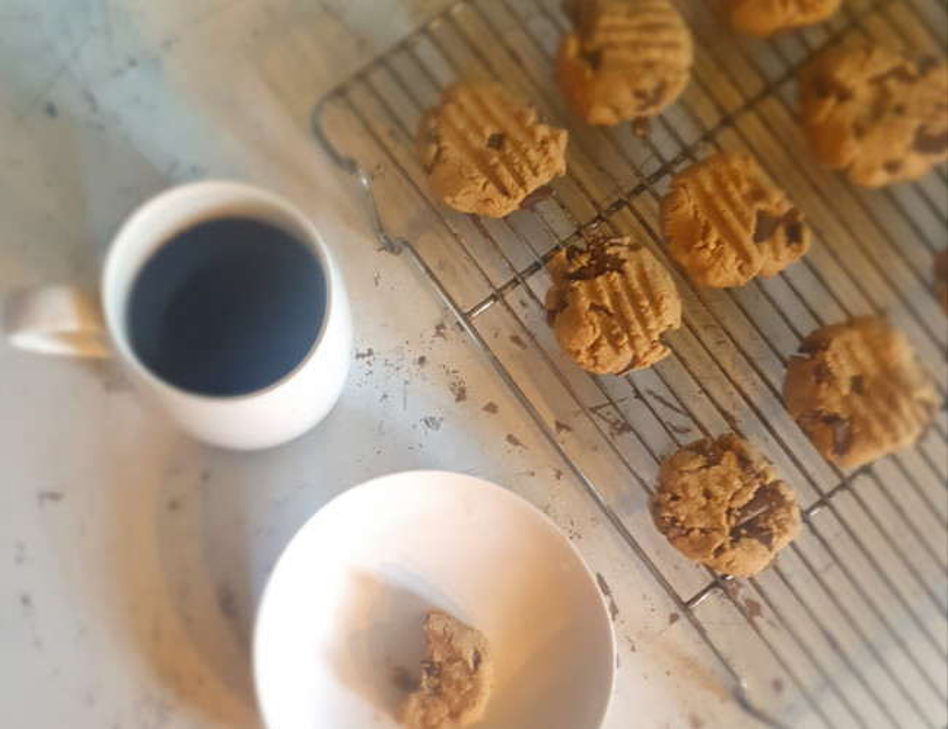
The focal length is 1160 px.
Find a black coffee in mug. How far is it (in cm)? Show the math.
Location: (226, 306)
Endpoints: (130, 341), (323, 273)
Size in the image = √((323 - 130)² + (341 - 273)²) = 205 px
Real size ≈ 7.6 cm
Depth = focal length · real size / size in the image = 1160 · 7.6 / 205 = 43.0 cm
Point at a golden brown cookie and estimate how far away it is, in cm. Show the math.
Location: (858, 391)
Endpoints: (798, 349), (921, 433)
Size in the image = √((921 - 798)² + (433 - 349)²) = 149 px
Real size ≈ 5.3 cm
Depth = focal length · real size / size in the image = 1160 · 5.3 / 149 = 41.3 cm
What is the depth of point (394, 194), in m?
0.486
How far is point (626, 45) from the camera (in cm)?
43.0
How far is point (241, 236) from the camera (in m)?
0.424
